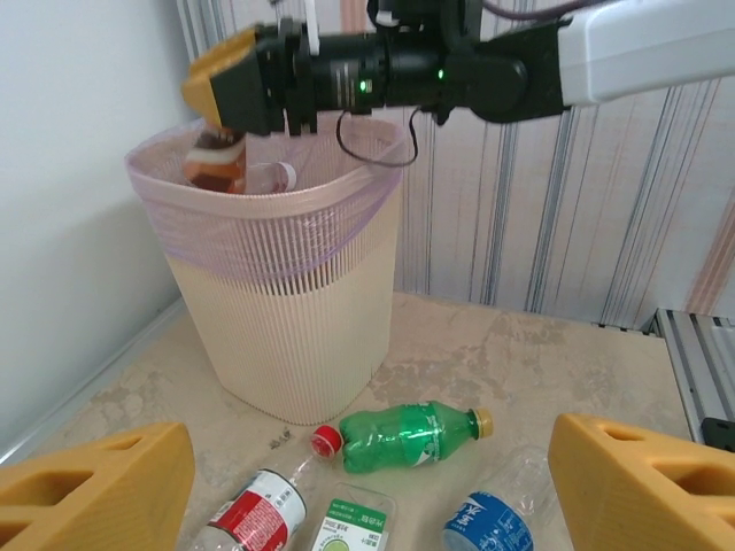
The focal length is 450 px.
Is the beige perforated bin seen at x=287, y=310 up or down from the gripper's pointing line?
down
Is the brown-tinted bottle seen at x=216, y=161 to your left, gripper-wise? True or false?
true
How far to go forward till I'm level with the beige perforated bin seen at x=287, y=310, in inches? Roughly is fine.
approximately 12 inches
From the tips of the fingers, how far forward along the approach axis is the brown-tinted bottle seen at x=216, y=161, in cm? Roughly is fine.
approximately 30 centimeters
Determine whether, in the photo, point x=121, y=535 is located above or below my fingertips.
below
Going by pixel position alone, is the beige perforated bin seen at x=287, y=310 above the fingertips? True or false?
true
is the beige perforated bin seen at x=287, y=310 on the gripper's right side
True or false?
false
